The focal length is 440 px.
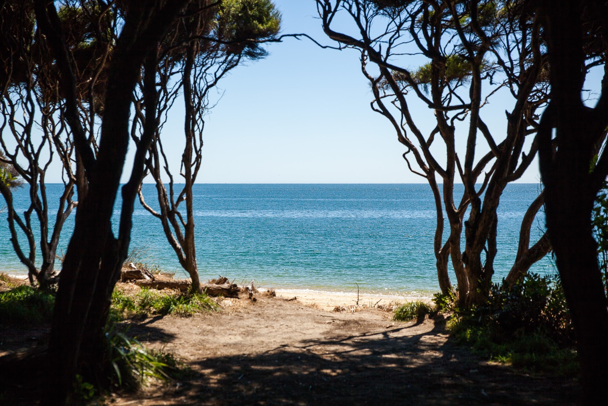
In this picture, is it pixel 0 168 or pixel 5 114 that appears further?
pixel 0 168

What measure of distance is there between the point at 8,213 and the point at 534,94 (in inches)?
328

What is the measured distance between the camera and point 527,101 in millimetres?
5551

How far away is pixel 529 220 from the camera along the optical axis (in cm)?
624

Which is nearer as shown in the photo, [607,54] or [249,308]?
[607,54]

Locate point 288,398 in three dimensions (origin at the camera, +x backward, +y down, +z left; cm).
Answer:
(-316, 140, 11)

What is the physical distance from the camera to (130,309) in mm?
6078

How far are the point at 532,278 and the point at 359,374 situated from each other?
266cm

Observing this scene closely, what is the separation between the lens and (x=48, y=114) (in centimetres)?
745

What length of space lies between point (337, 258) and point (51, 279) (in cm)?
1534

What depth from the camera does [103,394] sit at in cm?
313

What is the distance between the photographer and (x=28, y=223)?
7.07 m

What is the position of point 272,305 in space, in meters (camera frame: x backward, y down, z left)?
(-7.39, 1.72, 0.53)

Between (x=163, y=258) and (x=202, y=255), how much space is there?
2.48 metres

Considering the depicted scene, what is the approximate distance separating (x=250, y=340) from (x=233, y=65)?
520 centimetres

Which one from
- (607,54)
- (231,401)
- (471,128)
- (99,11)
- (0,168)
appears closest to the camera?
(231,401)

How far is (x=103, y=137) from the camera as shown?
273 cm

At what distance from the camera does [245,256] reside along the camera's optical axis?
70.5 feet

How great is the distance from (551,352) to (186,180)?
5559 millimetres

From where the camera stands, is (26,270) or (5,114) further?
(26,270)

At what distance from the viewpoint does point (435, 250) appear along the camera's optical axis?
7348 mm

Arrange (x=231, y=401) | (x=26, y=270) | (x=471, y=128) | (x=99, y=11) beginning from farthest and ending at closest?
1. (x=26, y=270)
2. (x=99, y=11)
3. (x=471, y=128)
4. (x=231, y=401)

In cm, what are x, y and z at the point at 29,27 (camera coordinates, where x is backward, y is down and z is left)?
(-673, -268, 420)
